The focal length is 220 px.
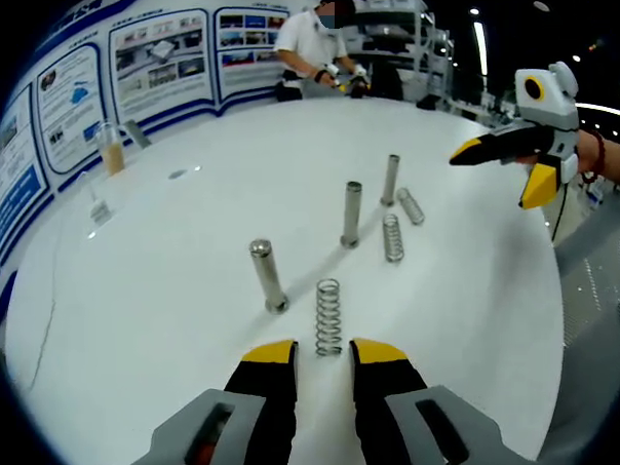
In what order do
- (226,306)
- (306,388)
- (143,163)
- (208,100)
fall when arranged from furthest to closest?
(208,100) → (143,163) → (226,306) → (306,388)

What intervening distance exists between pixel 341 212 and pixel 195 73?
2.190 metres

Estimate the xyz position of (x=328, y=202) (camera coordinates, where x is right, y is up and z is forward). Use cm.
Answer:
(2.1, 3.3, 24.2)

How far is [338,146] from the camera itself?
39.9cm

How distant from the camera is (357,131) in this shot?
1.602ft

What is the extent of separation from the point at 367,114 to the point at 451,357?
2.709ft

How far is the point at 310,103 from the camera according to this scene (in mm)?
1020

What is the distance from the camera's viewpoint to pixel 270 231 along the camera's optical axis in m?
0.209

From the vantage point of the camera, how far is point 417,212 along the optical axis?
21.0cm

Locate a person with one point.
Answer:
(319, 43)

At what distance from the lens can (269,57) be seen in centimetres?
183.6

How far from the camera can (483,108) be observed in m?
3.137

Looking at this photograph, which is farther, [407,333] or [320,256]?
[320,256]

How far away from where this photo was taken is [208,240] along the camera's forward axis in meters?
0.203

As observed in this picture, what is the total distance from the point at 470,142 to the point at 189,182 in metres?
0.402

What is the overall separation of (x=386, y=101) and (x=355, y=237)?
1.553 metres

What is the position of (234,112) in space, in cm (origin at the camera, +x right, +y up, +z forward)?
(-81.4, 128.0, 197.2)

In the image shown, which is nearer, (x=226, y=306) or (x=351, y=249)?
(x=226, y=306)
